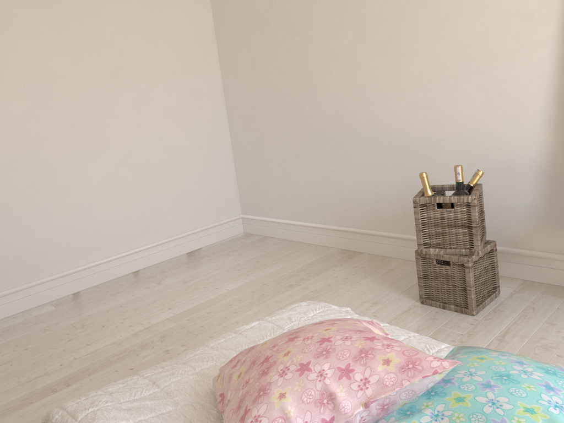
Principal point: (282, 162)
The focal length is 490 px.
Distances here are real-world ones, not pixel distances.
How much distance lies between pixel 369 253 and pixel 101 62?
2.22 meters

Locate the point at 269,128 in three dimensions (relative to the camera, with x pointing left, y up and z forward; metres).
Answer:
(0.09, 0.26, 3.68)

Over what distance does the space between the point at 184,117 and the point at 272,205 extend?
0.97 m

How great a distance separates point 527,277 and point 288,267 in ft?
4.48

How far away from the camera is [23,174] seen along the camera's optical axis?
2984 millimetres

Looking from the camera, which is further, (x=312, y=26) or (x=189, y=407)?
(x=312, y=26)

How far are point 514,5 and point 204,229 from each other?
2.65 m

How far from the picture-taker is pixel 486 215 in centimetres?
256

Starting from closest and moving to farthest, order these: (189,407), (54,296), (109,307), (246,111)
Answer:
(189,407)
(109,307)
(54,296)
(246,111)

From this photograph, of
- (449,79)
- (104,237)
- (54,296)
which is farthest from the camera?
(104,237)

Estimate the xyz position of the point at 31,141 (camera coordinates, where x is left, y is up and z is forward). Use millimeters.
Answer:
(1556, 129, 3015)

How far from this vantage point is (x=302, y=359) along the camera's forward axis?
732 millimetres

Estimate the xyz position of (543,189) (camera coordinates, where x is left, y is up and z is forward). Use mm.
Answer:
(-1255, -130, 2333)

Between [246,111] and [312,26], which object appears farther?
[246,111]

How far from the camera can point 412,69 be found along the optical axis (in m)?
2.72

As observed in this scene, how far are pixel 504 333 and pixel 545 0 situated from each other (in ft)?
4.80

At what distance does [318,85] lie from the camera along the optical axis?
3249 mm

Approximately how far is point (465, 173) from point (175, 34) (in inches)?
92.3

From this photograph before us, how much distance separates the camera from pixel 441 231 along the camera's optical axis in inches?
87.1

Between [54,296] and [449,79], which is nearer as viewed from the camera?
[449,79]

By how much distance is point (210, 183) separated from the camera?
3923mm

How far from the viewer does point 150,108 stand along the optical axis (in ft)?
11.7

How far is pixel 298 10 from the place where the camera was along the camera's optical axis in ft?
10.7
